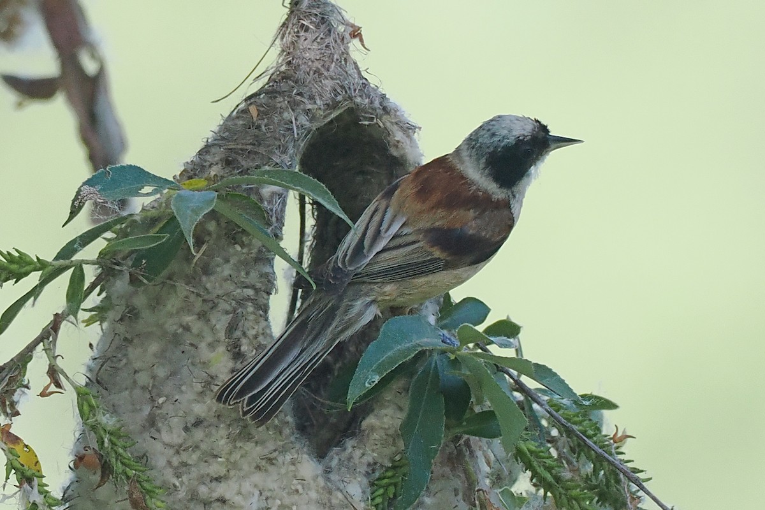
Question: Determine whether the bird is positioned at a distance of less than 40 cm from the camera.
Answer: Yes.

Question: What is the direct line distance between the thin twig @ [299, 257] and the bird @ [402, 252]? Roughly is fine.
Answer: Around 5 cm.

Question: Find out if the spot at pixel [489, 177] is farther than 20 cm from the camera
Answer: Yes.

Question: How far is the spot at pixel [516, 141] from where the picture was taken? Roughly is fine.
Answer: Around 30 cm.

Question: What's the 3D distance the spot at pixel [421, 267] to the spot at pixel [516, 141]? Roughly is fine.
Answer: Around 5 cm.

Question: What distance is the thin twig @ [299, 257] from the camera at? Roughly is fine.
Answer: Around 32 cm.

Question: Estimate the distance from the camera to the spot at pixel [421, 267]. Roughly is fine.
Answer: Around 28 cm.

